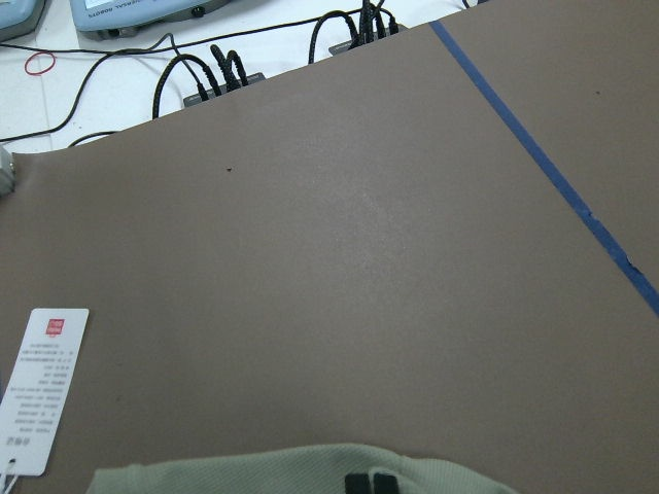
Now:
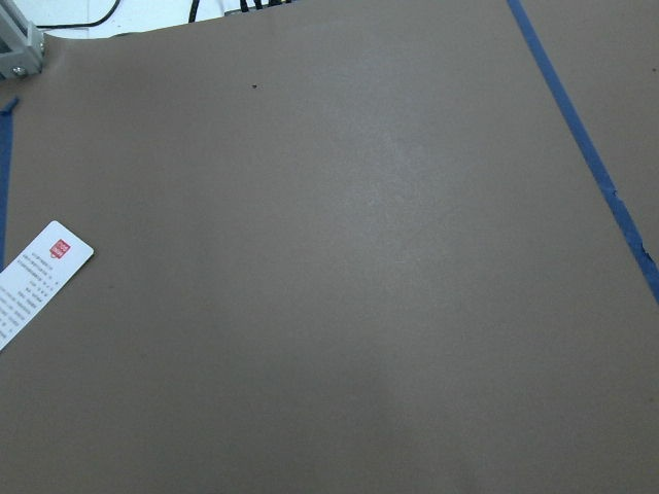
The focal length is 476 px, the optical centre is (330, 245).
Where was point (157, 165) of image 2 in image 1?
[145, 263]
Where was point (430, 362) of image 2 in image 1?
[455, 415]
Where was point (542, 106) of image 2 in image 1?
[504, 144]
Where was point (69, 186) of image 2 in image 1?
[59, 301]
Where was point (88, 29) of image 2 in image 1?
[49, 135]
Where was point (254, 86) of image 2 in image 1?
[229, 170]
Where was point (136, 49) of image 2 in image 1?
[106, 153]
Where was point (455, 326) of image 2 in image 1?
[471, 373]
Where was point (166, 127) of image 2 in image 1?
[148, 224]
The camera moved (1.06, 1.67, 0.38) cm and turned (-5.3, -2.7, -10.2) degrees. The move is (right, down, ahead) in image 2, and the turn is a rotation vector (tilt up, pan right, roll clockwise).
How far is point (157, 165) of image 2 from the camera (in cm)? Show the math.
Match in image 1: (145, 263)
Lens distortion: small
Without the rotation = (145, 263) rotated by (5.3, 2.7, 10.2) degrees = (173, 189)
Parallax in y = 189 − 165 = 24 px
Pixels from centre = 189 − 245 = -56 px
Depth = (focal length × move down − pixels from centre × move ahead) / parallax = (476 × 1.67 − (-56) × 0.38) / 24 = (794.92 − (-21.28)) / 24 = 816.2 / 24 = 34.0 cm
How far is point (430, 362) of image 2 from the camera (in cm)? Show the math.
Match in image 1: (455, 415)
Lens distortion: small
Without the rotation = (455, 415) rotated by (5.3, 2.7, 10.2) degrees = (447, 390)
Parallax in y = 390 − 362 = 28 px
Pixels from centre = 390 − 245 = 145 px
Depth = (focal length × move down − pixels from centre × move ahead) / parallax = (476 × 1.67 − 145 × 0.38) / 28 = (794.92 − 55.1) / 28 = 739.82 / 28 = 26.4 cm
